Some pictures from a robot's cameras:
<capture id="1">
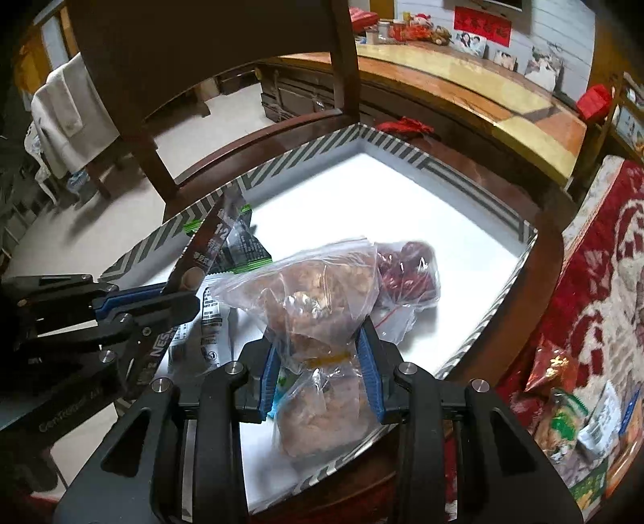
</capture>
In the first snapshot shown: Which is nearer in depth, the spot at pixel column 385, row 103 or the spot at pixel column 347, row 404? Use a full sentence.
Between the spot at pixel column 385, row 103 and the spot at pixel column 347, row 404, the lens is nearest to the spot at pixel column 347, row 404.

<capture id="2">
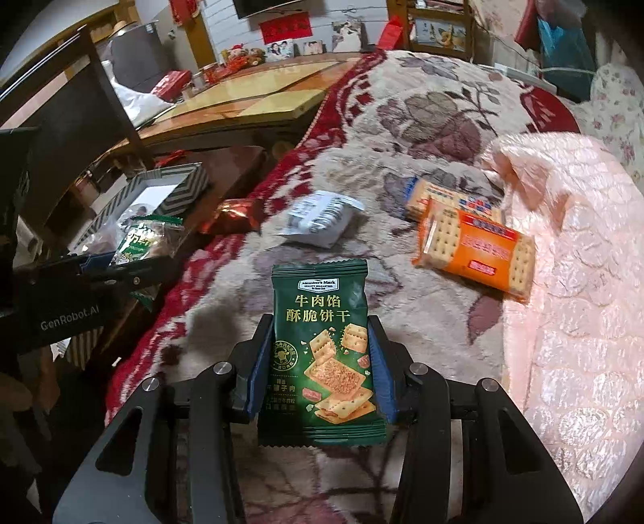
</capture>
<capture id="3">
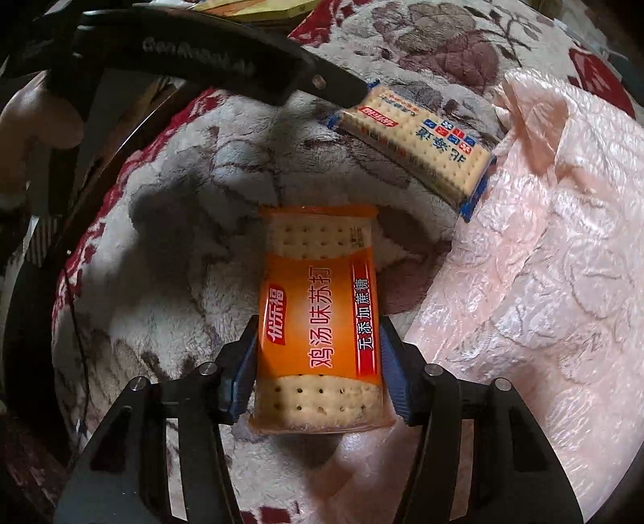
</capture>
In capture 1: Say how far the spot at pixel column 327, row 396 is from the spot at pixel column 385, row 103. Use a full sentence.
Measured point to point, the spot at pixel column 327, row 396 and the spot at pixel column 385, row 103 are 636 millimetres apart.

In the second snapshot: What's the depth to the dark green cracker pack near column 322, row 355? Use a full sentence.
From the lens, the dark green cracker pack near column 322, row 355 is about 101 millimetres away.

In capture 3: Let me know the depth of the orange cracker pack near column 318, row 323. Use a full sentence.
Relative to the camera, the orange cracker pack near column 318, row 323 sits at a depth of 104 millimetres.

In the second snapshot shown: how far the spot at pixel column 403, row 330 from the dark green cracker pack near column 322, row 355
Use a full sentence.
Between the spot at pixel column 403, row 330 and the dark green cracker pack near column 322, row 355, the distance is 95 millimetres.

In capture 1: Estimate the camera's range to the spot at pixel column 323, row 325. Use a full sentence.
The spot at pixel column 323, row 325 has a depth from the camera of 94 millimetres.

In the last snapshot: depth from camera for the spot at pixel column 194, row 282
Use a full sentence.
The spot at pixel column 194, row 282 has a depth from the camera of 139 millimetres.

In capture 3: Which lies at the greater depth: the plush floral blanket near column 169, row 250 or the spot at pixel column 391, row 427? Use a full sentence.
Checking the plush floral blanket near column 169, row 250 against the spot at pixel column 391, row 427, the farther from the camera turns out to be the plush floral blanket near column 169, row 250.

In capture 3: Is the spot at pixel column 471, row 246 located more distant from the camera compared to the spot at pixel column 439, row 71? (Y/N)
N.

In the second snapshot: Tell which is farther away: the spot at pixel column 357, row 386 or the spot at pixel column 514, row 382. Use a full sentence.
When the spot at pixel column 357, row 386 and the spot at pixel column 514, row 382 are compared by camera distance, the farther is the spot at pixel column 514, row 382.

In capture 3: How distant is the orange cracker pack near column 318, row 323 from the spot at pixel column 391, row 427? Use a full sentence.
distance from the spot at pixel column 391, row 427 to the orange cracker pack near column 318, row 323 is roughly 66 millimetres

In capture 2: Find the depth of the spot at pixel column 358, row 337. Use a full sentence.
Relative to the camera, the spot at pixel column 358, row 337 sits at a depth of 105 millimetres.

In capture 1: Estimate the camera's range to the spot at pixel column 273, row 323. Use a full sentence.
Measured from the camera, the spot at pixel column 273, row 323 is 98 millimetres away.

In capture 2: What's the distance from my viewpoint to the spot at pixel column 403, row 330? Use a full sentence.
The camera sees the spot at pixel column 403, row 330 at a depth of 173 millimetres.

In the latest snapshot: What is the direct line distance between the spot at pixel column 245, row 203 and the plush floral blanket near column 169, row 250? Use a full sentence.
A straight line from the spot at pixel column 245, row 203 to the plush floral blanket near column 169, row 250 would be 63 millimetres long.

